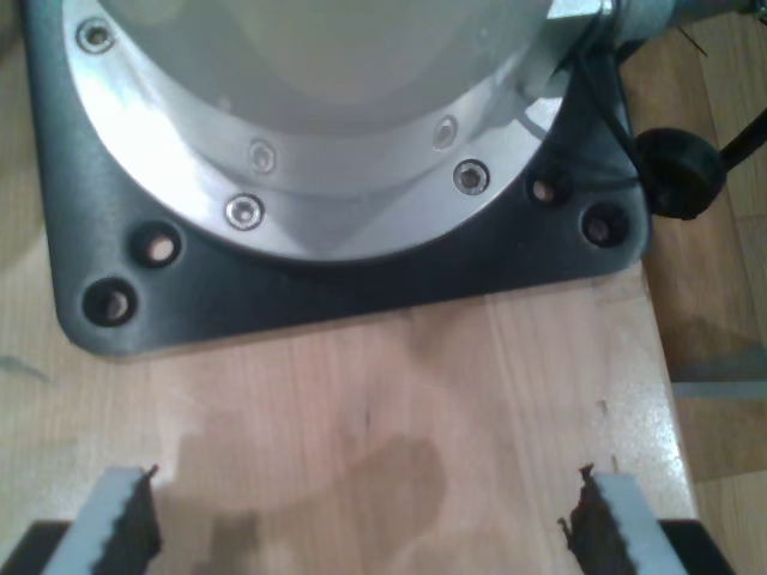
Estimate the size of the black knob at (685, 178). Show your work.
True size ≈ 2.5 cm
Opposite edges: (675, 128), (693, 218)
Size in pixels = √((693 - 675)² + (218 - 128)²) = 92 px
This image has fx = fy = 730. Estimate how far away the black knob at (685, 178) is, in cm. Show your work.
Depth = focal length · true size / size in pixels = 730 · 2.5 / 92 = 19.8 cm
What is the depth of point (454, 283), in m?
0.182
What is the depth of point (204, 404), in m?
0.179
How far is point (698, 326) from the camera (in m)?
1.006
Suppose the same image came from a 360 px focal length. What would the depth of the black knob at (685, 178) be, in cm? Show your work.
Depth = focal length · true size / size in pixels = 360 · 2.5 / 92 = 9.8 cm
